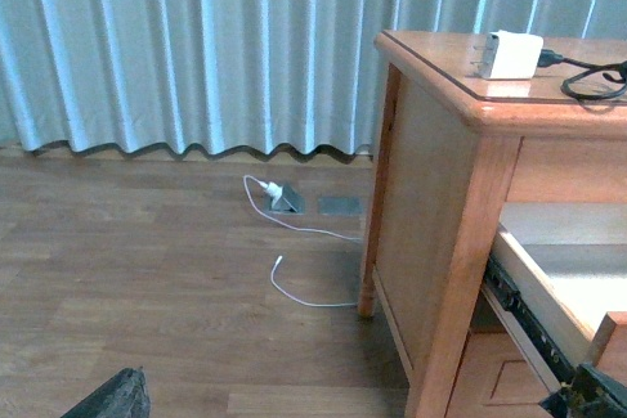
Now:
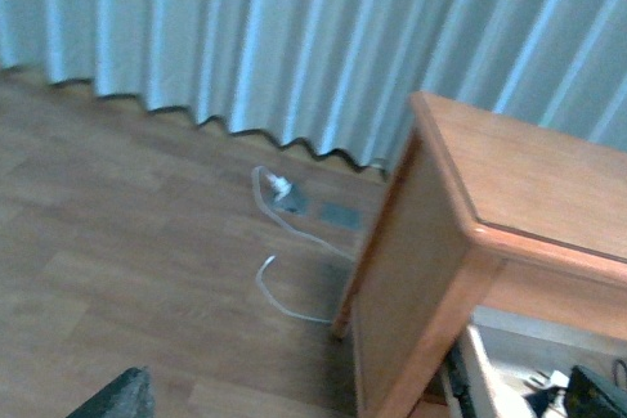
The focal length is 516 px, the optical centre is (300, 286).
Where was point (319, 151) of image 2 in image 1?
[304, 150]
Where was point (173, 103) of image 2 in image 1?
[150, 141]
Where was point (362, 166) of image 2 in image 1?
[350, 155]
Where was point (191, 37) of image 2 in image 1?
[152, 72]
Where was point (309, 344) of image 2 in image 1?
[339, 330]
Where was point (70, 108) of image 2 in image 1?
[51, 170]
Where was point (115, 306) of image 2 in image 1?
[132, 338]
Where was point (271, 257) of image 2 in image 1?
[279, 258]
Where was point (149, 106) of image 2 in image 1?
[128, 149]
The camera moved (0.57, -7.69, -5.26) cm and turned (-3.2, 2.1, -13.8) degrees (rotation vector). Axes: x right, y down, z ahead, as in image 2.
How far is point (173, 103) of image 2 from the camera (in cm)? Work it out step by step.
Same point in image 1: (150, 141)
Lens distortion: small
Corrected for the turn = (150, 141) rotated by (3.2, -2.1, 13.8) degrees = (170, 73)
Disparity in y = 73 − 103 = -30 px
Pixels from centre = 73 − 286 = -213 px
Depth = (focal length × move down − pixels from centre × move ahead) ÷ disparity = (516 × (-7.69) − (-213) × (-5.26)) ÷ (-30) = (-3968.04 − 1120.38) ÷ (-30) = -5088.42 ÷ (-30) = 169.6 cm
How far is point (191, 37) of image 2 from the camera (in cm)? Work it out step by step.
Same point in image 1: (152, 72)
Lens distortion: small
Corrected for the turn = (152, 72) rotated by (3.2, -2.1, 13.8) degrees = (188, 2)
Disparity in y = 2 − 37 = -35 px
Pixels from centre = 2 − 286 = -284 px
Depth = (focal length × move down − pixels from centre × move ahead) ÷ disparity = (516 × (-7.69) − (-284) × (-5.26)) ÷ (-35) = (-3968.04 − 1493.84) ÷ (-35) = -5461.88 ÷ (-35) = 156.1 cm
